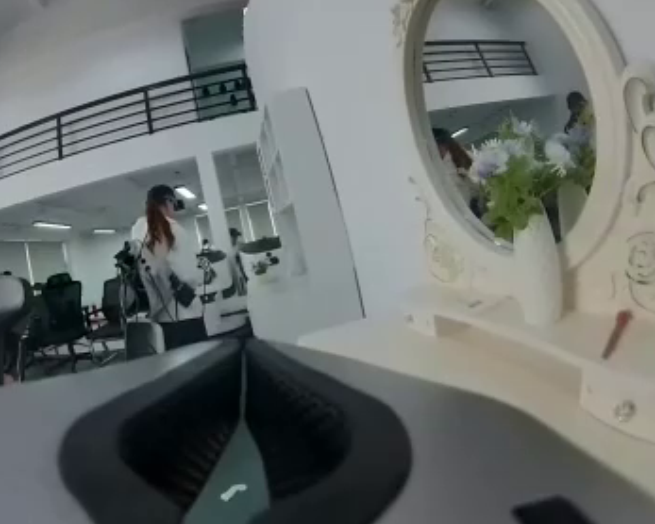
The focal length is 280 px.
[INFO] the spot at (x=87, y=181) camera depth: 2.7 metres
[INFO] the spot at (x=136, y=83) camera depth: 2.8 metres
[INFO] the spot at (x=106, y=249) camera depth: 4.4 metres
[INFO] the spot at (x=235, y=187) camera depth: 4.0 metres
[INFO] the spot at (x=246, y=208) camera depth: 4.3 metres
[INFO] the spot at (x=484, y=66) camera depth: 0.5 metres
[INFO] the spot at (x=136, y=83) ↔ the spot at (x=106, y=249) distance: 3.3 metres
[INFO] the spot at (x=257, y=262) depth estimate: 2.0 metres
